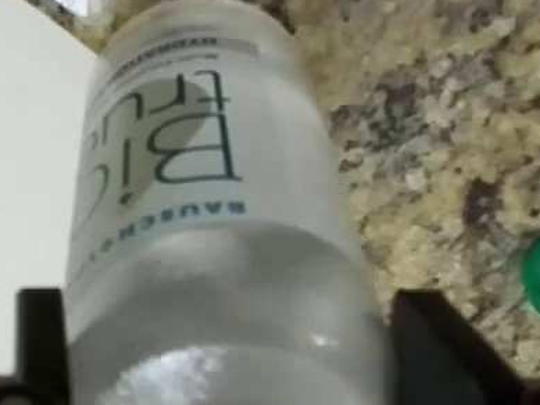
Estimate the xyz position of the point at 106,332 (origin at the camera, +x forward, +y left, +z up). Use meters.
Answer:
(0.155, 0.025, -0.020)

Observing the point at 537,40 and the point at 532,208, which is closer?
the point at 537,40

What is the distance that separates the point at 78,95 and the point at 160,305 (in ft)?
0.468

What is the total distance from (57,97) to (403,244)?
4.27 inches

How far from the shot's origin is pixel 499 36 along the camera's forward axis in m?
0.278

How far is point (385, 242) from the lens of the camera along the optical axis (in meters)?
0.308

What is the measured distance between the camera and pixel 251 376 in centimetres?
14.9

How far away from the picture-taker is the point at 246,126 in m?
0.188

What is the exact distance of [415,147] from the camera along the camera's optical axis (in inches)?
11.52

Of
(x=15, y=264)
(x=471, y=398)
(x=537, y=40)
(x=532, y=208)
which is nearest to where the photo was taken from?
(x=471, y=398)

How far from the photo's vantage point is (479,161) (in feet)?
0.973

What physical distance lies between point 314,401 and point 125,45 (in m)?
0.115

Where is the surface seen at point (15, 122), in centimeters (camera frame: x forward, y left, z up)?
(31.7, 8.0, 2.6)

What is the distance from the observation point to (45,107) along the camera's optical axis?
0.299 metres

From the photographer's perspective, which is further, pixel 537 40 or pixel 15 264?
pixel 15 264

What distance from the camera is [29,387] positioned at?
12.2 centimetres

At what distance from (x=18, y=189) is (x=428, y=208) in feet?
0.517

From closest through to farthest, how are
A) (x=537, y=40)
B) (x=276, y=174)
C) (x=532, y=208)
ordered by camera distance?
(x=276, y=174), (x=537, y=40), (x=532, y=208)

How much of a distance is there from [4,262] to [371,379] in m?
0.307

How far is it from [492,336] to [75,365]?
0.654 ft

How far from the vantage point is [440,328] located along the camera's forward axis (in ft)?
0.511

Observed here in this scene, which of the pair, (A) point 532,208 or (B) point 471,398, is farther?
(A) point 532,208

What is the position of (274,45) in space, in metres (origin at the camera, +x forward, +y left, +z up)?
(0.225, 0.000, 0.034)
